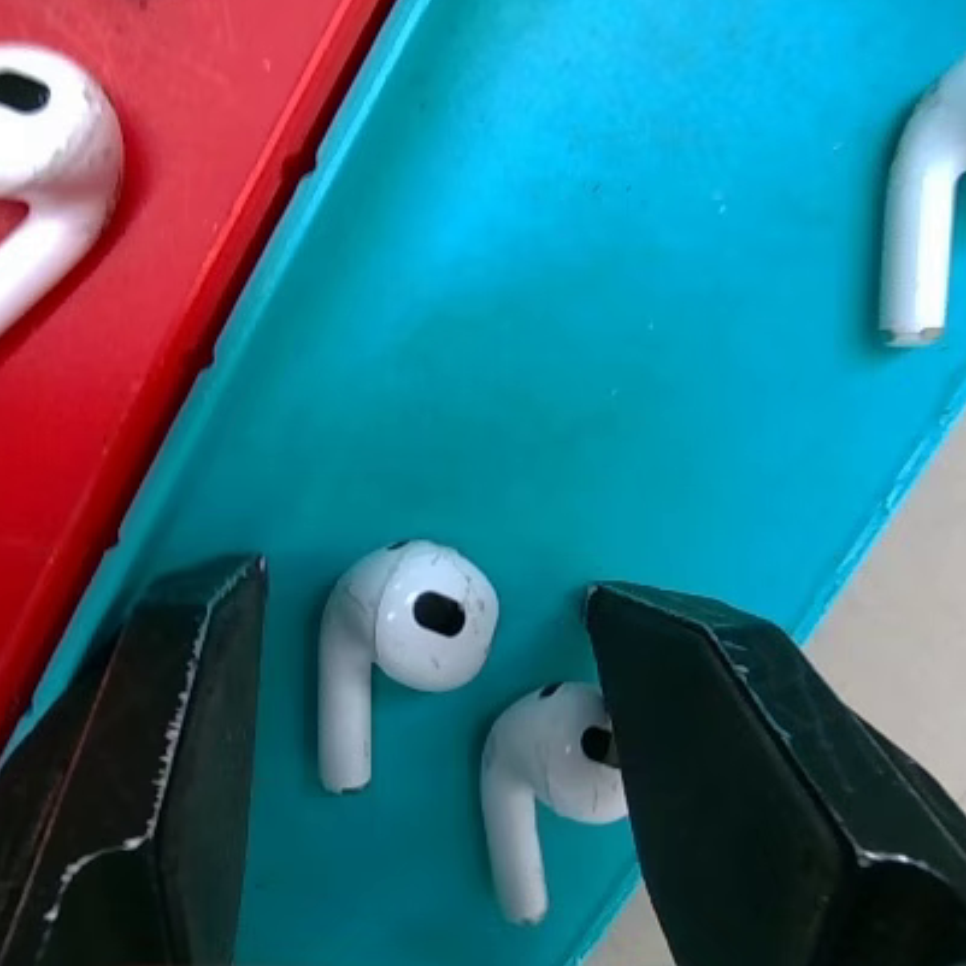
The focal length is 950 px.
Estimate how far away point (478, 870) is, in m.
0.113
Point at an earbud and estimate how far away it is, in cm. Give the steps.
Location: (410, 613)
Endpoints: (319, 715), (471, 563)
Apparent size = sqrt((471 - 319)^2 + (715 - 563)^2) = 215 px
Actual size ≈ 2.3 cm
Depth = focal length * actual size / apparent size = 950 * 2.3 / 215 = 10.2 cm
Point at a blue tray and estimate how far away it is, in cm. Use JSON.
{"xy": [550, 331], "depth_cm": 10.2}
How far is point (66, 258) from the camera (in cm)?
9.0
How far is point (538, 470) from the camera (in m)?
0.104
